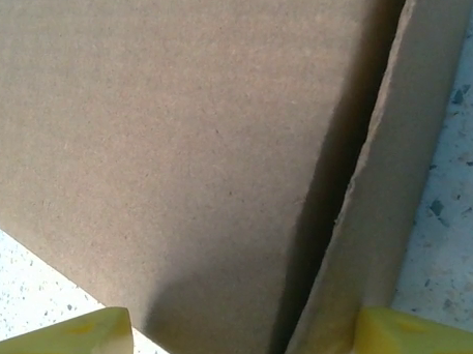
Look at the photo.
the box at (x=195, y=111) left/right of gripper:
left
axial distance tip to the box at (x=195, y=111) (cm):
2
